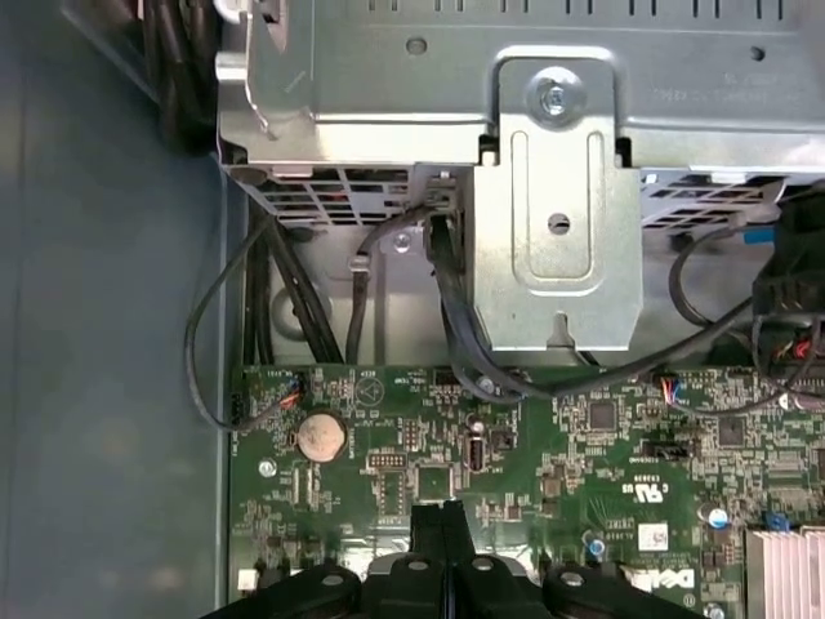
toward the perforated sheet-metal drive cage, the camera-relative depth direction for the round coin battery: closer
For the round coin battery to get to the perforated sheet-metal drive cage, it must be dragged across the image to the right.
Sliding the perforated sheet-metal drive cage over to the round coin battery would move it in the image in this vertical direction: down.
